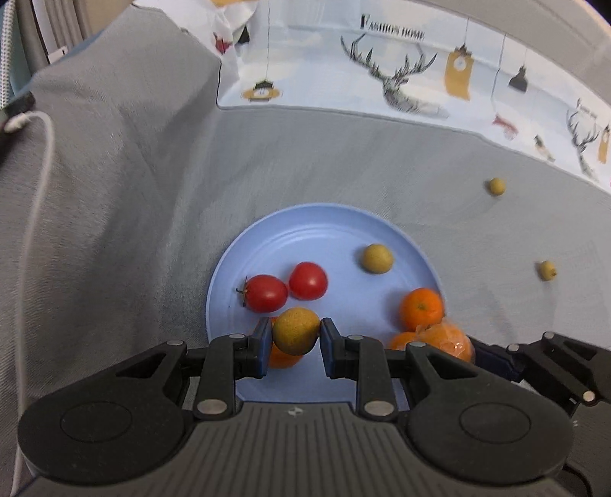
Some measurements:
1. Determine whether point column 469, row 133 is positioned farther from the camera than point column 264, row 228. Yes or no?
yes
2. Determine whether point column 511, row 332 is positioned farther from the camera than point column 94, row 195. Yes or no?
yes
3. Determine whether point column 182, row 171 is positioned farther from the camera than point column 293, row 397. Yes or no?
yes
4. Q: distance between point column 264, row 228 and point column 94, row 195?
14.2 centimeters
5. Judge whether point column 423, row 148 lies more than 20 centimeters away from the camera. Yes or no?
yes
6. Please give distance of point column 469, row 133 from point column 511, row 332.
34.4 centimeters
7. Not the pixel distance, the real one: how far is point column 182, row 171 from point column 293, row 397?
24.4 centimeters
